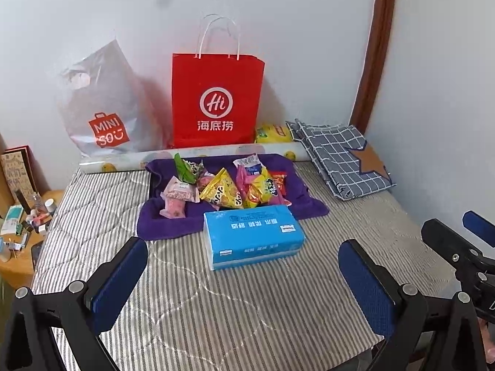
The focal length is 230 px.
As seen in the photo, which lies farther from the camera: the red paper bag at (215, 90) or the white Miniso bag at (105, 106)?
The red paper bag.
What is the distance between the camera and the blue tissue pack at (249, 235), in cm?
Roughly 34.6 centimetres.
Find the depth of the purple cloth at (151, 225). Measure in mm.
Roughly 370 millimetres.
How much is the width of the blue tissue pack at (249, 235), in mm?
Roughly 93 millimetres.
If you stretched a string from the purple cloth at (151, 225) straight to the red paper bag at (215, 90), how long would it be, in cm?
Roughly 35.9 centimetres.
